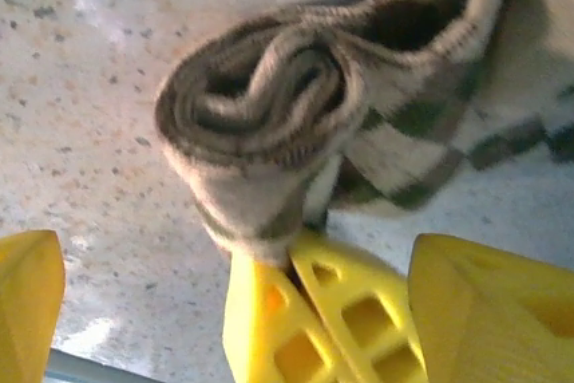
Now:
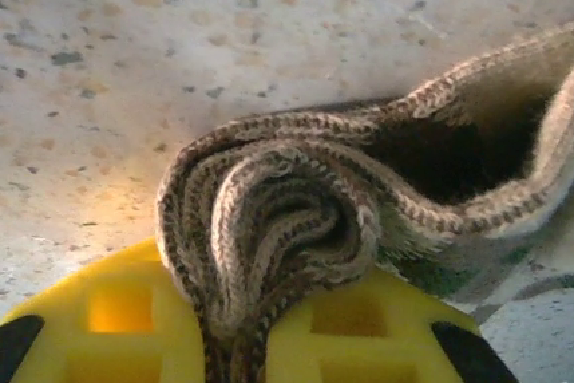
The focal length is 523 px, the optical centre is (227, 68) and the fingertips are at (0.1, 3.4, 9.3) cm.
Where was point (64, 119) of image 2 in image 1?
[44, 59]
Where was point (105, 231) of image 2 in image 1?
[77, 156]
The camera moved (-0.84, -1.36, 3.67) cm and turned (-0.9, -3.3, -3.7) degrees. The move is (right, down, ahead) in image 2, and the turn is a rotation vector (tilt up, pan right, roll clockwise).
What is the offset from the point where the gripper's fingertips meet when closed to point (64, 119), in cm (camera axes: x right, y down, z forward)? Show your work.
In image 1: (44, 59)
Lens distortion: small
Corrected for the turn = (44, 59) rotated by (0.9, 3.3, 3.7) degrees = (78, 40)
Disparity in y = 40 − 119 = -79 px
Pixels from centre = 40 − 68 = -28 px
Depth = (focal length × move down − pixels from centre × move ahead) / disparity = (523 × (-1.36) − (-28) × 3.67) / (-79) = (-711.28 − (-102.76)) / (-79) = -608.52 / (-79) = 7.7 cm
Right of the camera = (x − centre x) × depth / focal length = (64 − 227) × 7.7 / 523 = -2.4 cm
Down from the camera = (y − centre y) × depth / focal length = (119 − 68) × 7.7 / 523 = 0.8 cm
Offset = (right, down, depth) − fingertips = (-2.4, 0.8, 7.7) − (0.1, 3.4, 9.3) = (-2.5, -2.6, -1.6) cm
If I closed now, would that point be between the fingertips? no
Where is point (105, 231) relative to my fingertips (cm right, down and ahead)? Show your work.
In image 1: (77, 156)
Lens distortion: small
Corrected for the turn = (77, 156) rotated by (0.9, 3.3, 3.7) degrees = (104, 138)
Disparity in y = 138 − 231 = -93 px
Pixels from centre = 138 − 68 = 70 px
Depth = (focal length × move down − pixels from centre × move ahead) / disparity = (523 × (-1.36) − 70 × 3.67) / (-93) = (-711.28 − 256.9) / (-93) = -968.18 / (-93) = 10.4 cm
Right of the camera = (x − centre x) × depth / focal length = (105 − 227) × 10.4 / 523 = -2.4 cm
Down from the camera = (y − centre y) × depth / focal length = (231 − 68) × 10.4 / 523 = 3.2 cm
Offset = (right, down, depth) − fingertips = (-2.4, 3.2, 10.4) − (0.1, 3.4, 9.3) = (-2.5, -0.2, 1.1) cm
If I closed now, would that point be between the fingertips? maybe
